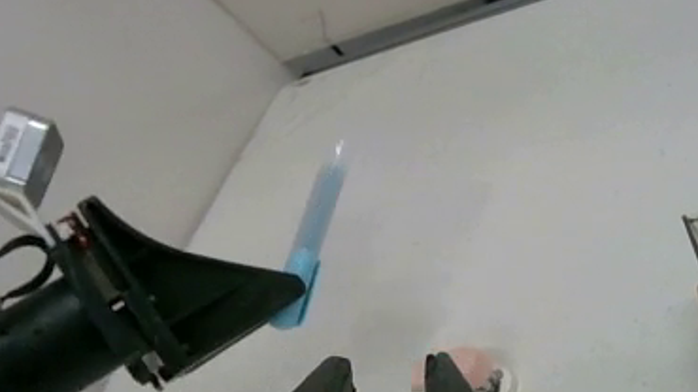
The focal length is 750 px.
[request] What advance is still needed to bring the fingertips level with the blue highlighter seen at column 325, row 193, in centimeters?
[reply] 24.5 centimeters
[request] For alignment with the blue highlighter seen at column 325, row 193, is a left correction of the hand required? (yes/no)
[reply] yes
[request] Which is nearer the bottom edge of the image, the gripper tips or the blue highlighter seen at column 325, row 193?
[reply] the gripper tips
